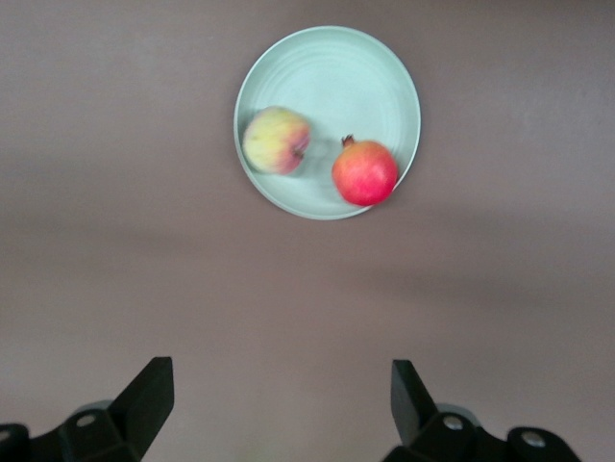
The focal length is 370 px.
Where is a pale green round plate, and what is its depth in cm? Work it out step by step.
Position in the image: (332, 74)
Edge pixels: (326, 26), (326, 218)
Apparent span = 218 - 26 = 192 px
True span ≈ 22.7 cm
Depth = focal length * true span / apparent span = 370 * 22.7 / 192 = 43.7 cm
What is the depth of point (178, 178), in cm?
50.2
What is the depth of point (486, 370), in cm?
55.1
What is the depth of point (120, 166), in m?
0.502
